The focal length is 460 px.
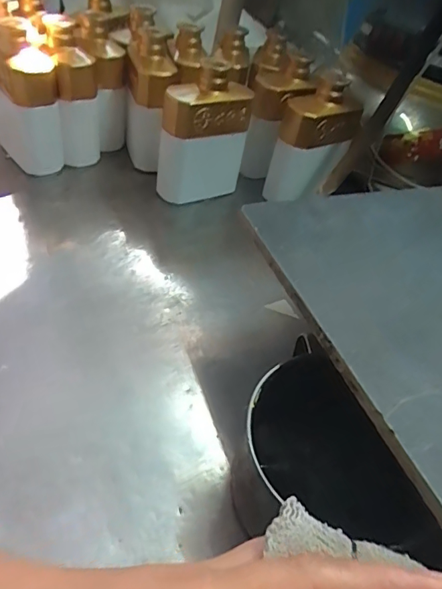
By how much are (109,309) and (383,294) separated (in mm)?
253

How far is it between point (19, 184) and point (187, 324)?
291 millimetres

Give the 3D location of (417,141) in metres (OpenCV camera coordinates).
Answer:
(0.275, -0.214, 0.646)

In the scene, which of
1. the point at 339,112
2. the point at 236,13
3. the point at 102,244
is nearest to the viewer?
the point at 102,244

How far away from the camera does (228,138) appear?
0.557 meters

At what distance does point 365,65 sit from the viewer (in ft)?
2.189

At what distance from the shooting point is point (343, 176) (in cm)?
56.6

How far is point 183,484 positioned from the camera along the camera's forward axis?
35.3cm

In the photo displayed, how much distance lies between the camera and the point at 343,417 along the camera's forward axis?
0.356 meters

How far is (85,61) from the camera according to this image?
48.4cm

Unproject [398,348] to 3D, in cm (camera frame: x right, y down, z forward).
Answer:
(11.7, 3.6, 30.5)

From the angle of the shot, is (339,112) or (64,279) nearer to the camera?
(64,279)

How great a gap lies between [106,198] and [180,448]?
363mm

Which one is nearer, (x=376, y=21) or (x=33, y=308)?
(x=33, y=308)

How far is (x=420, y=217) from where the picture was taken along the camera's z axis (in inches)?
16.22

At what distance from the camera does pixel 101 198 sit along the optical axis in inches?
23.56

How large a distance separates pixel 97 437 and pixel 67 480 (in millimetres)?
36

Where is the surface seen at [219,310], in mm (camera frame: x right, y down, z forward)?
(-2, 17, 476)

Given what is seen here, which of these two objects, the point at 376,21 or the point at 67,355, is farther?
the point at 376,21

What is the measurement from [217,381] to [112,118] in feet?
1.169

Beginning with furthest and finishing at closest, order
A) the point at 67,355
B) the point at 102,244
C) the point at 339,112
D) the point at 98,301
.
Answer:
1. the point at 339,112
2. the point at 102,244
3. the point at 98,301
4. the point at 67,355

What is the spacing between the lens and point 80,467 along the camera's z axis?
1.145ft

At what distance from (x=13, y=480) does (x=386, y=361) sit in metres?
0.275
